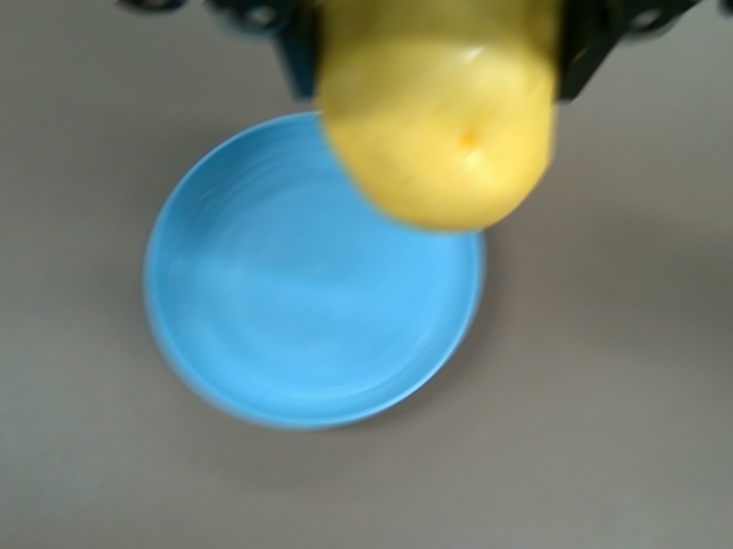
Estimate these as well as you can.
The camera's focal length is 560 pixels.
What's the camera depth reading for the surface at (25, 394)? approx. 33.9 cm
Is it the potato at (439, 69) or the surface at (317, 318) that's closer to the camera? the potato at (439, 69)
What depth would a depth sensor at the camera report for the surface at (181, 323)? approx. 33.3 cm
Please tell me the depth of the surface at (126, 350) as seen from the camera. approx. 34.5 cm
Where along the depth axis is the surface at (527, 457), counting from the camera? approx. 31.3 cm
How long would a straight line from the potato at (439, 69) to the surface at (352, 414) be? approx. 22.0 cm
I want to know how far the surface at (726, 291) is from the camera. approx. 33.8 cm
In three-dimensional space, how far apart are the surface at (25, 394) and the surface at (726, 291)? approx. 43.6 cm
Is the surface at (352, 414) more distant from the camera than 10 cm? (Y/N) Y
